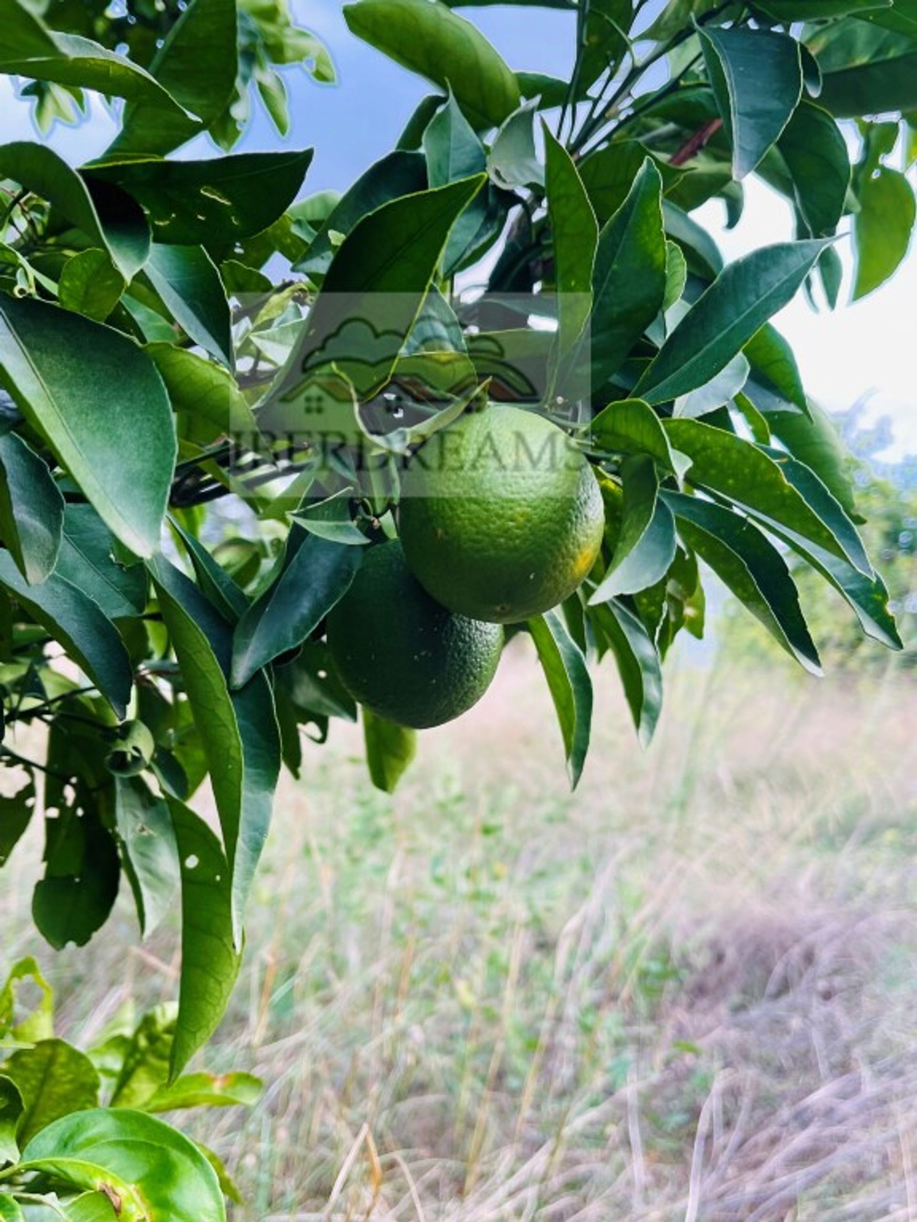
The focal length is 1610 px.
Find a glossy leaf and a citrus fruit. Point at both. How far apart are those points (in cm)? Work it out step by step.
Glossy leaf: pixel (224, 726), depth ≈ 49.7 cm
Citrus fruit: pixel (499, 516), depth ≈ 53.4 cm
Offset in the image plane ≈ 10.9 cm
Depth offset = 53.4 - 49.7 = 3.7 cm
Distance = √(offset in the image plane² + depth offset²) = √(10.9² + 3.7²) = 11.5 cm
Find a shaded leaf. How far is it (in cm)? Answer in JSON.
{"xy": [209, 193], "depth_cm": 49.9}
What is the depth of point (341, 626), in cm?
58.4
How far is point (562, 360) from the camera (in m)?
0.544
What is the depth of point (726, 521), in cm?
53.0
